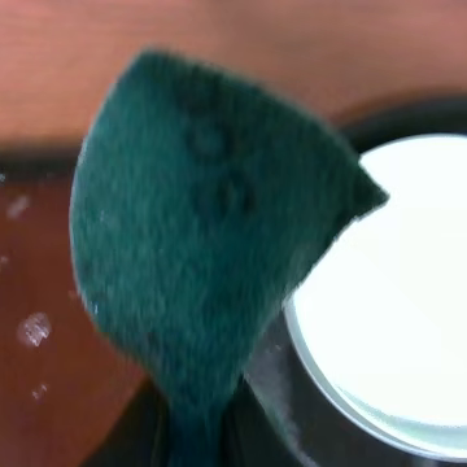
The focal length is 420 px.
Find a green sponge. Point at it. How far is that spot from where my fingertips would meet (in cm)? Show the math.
Where the fingertips would meet: pixel (191, 383), depth ~ 9.5 cm
Green sponge: pixel (222, 186), depth ~ 7.2 cm
Forward = object depth - fingertip depth = 7.2 - 9.5 = -2.3 cm
Right of the fingertips ~ 0.6 cm
Down from the fingertips ~ -4.2 cm
Distance = sqrt(forward**2 + right**2 + down**2) = sqrt((-2.3)**2 + 0.6**2 + (-4.2)**2) = 4.8 cm
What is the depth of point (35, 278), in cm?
28.6
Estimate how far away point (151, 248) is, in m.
0.073
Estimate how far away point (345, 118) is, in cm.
29.2
